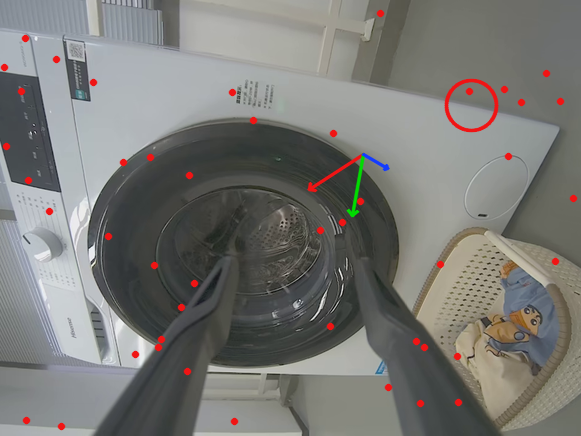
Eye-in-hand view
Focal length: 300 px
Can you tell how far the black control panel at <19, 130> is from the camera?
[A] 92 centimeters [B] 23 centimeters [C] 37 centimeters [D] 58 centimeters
[C]
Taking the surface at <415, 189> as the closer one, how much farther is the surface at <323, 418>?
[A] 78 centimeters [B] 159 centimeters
[A]
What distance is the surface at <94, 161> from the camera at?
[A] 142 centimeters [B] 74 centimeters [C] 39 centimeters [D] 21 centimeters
[C]
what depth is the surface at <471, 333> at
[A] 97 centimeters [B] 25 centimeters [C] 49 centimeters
[C]
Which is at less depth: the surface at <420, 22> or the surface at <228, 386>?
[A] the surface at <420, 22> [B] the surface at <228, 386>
[A]
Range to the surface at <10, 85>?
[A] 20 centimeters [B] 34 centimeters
[B]
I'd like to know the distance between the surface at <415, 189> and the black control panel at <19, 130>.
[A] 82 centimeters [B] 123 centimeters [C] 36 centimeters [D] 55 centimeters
[D]
